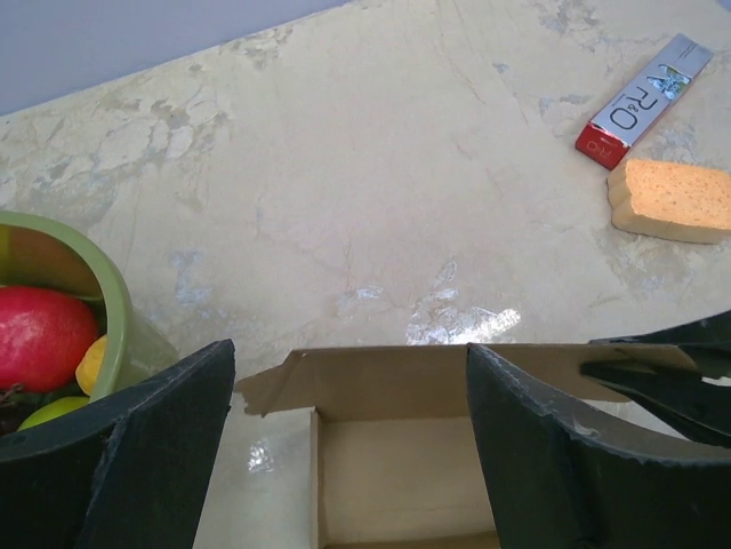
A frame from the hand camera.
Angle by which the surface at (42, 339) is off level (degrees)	37 degrees
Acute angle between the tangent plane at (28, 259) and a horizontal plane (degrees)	86 degrees
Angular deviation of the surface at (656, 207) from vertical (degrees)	90 degrees
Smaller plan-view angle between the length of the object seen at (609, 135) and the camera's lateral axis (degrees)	45 degrees
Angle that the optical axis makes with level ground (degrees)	67 degrees
